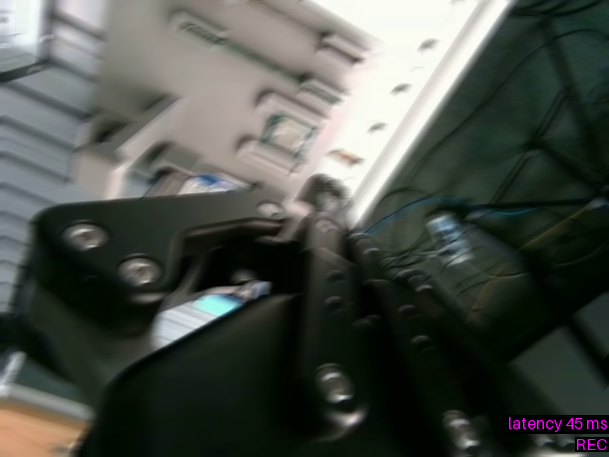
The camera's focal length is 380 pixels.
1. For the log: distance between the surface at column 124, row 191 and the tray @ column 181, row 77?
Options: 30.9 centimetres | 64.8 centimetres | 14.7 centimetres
14.7 centimetres
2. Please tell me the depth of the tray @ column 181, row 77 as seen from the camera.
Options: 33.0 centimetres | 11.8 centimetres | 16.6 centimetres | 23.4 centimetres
33.0 centimetres
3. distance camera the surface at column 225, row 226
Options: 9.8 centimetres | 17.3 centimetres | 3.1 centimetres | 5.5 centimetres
9.8 centimetres
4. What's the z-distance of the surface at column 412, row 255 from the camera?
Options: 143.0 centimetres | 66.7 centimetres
143.0 centimetres
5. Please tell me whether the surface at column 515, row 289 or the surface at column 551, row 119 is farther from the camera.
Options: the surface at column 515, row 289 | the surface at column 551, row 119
the surface at column 515, row 289
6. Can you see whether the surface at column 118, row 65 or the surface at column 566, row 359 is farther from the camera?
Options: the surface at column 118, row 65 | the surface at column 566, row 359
the surface at column 566, row 359
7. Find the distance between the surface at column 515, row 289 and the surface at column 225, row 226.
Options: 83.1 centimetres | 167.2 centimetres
167.2 centimetres
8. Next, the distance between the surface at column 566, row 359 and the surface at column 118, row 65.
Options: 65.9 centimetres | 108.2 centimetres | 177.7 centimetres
177.7 centimetres
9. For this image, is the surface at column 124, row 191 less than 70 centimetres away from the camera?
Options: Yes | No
Yes
